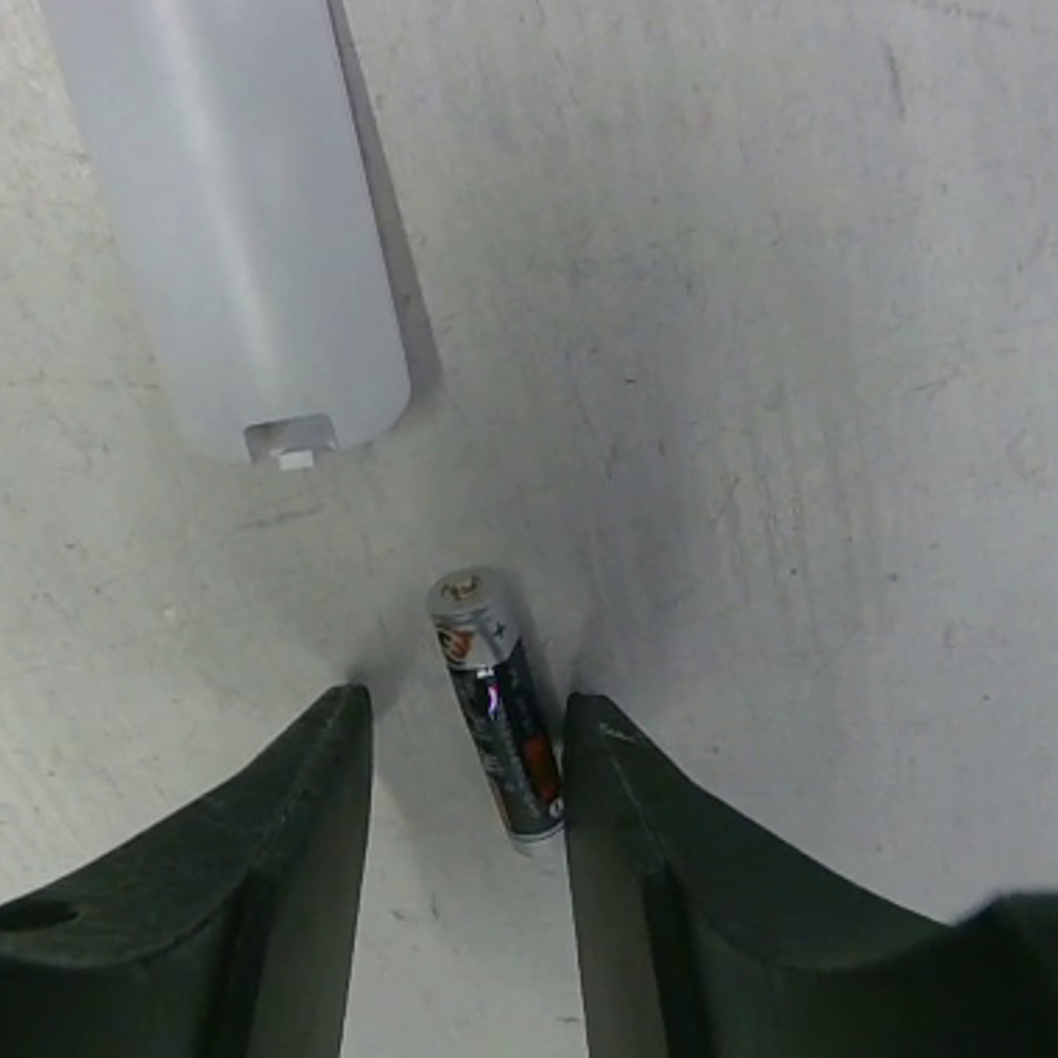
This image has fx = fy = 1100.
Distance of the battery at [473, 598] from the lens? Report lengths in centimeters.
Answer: I'd estimate 13.8 centimetres.
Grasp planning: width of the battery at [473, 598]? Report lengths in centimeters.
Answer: Around 1.0 centimetres, I'd say.
